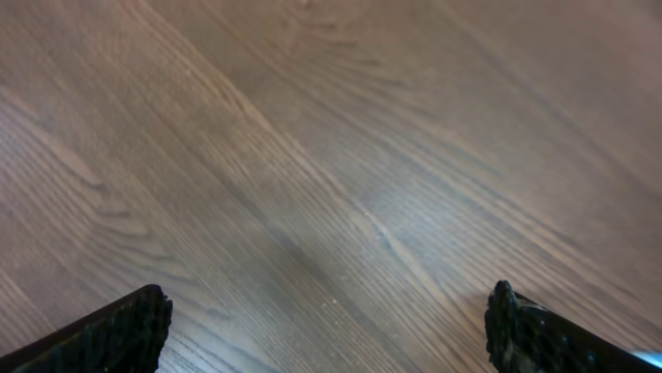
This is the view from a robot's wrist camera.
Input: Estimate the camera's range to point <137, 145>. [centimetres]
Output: Point <137, 145> sits about 34.2 centimetres away.
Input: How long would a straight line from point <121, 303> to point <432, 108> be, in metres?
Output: About 0.327 metres, straight-line.
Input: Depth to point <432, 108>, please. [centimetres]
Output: I'd say 34.6 centimetres.
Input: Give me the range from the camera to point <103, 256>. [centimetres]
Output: It's about 32.8 centimetres away.
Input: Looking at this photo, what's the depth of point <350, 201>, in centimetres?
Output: 33.4 centimetres, roughly.
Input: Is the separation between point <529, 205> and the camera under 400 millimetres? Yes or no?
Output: yes
